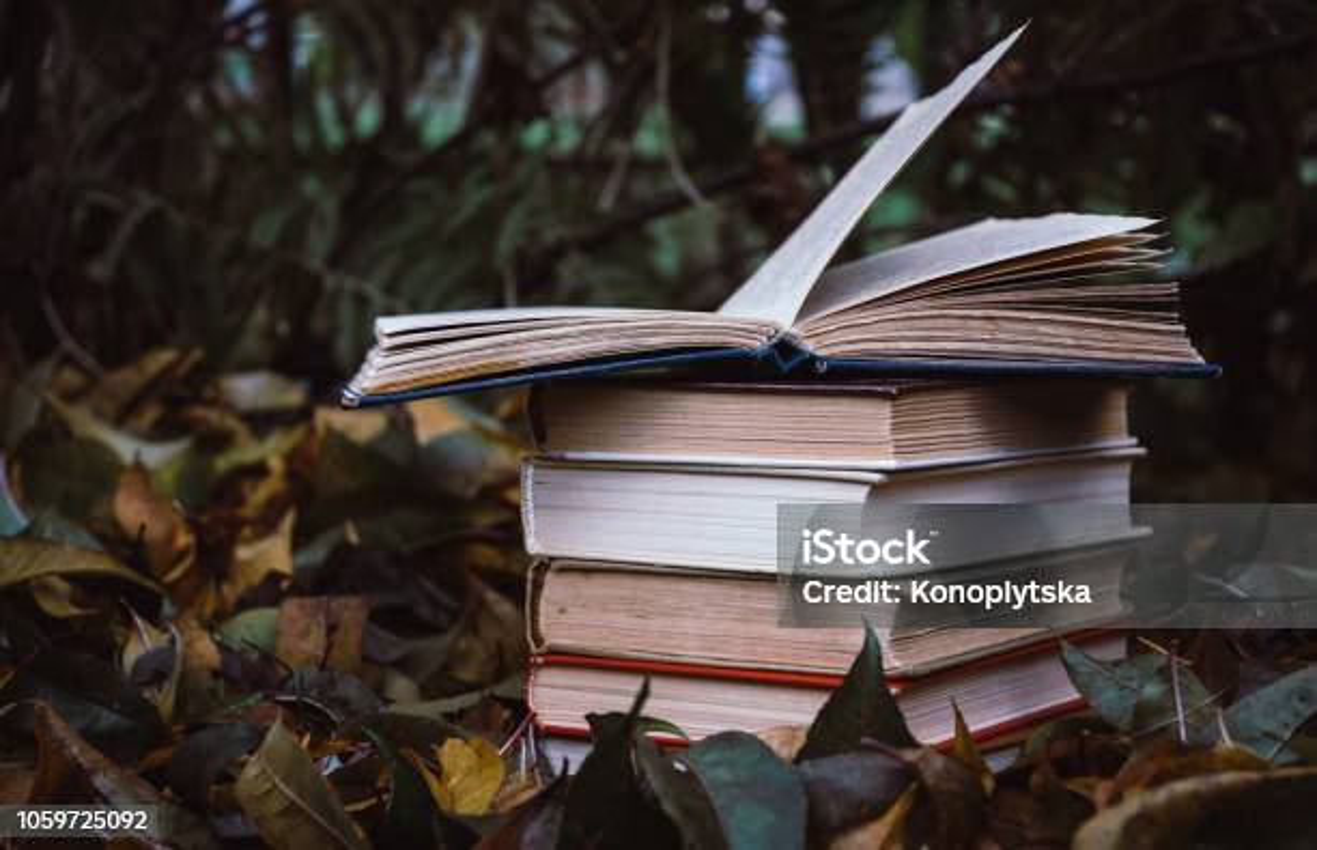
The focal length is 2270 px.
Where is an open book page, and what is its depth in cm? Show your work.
Pixel: (956, 257)
Edge pixels: (805, 300), (1154, 222)
Size in pixels = √((1154 − 805)² + (300 − 222)²) = 358 px
True size ≈ 12.2 cm
Distance = focal length × true size / size in pixels = 2270 × 12.2 / 358 = 77.4 cm
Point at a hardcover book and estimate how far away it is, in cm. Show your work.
Pixel: (846, 308)
Edge pixels: (369, 353), (1169, 282)
Size in pixels = √((1169 − 369)² + (353 − 282)²) = 803 px
True size ≈ 25.8 cm
Distance = focal length × true size / size in pixels = 2270 × 25.8 / 803 = 72.9 cm
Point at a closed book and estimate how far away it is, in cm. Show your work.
Pixel: (754, 504)
Edge pixels: (521, 517), (1128, 496)
Size in pixels = √((1128 − 521)² + (517 − 496)²) = 607 px
True size ≈ 19.4 cm
Distance = focal length × true size / size in pixels = 2270 × 19.4 / 607 = 72.6 cm
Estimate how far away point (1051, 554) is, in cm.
74.4
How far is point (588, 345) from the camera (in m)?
0.699
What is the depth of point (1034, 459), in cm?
74.7
